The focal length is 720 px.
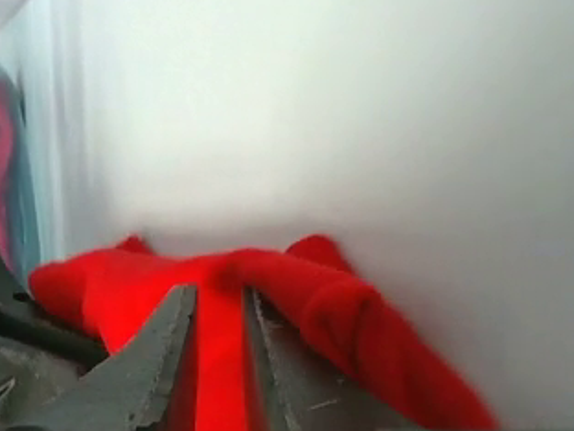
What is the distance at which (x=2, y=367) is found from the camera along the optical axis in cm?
24.3

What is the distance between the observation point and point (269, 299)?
0.138m

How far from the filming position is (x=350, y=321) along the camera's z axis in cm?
12.3

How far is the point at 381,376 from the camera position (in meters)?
0.118

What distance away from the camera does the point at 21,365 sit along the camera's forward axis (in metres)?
0.241
